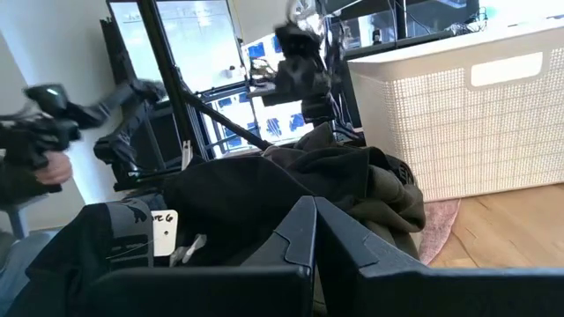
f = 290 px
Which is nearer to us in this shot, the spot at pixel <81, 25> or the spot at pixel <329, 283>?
The spot at pixel <329, 283>.
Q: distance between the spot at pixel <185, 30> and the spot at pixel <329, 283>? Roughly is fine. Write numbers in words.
Eleven feet.
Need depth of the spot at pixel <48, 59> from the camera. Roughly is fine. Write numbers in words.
Eight feet.
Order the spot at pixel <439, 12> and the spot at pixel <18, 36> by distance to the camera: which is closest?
The spot at pixel <18, 36>.
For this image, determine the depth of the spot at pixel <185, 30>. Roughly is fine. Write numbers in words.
Ten feet.
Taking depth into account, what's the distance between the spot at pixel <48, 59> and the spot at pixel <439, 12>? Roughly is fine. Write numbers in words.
Thirteen feet.
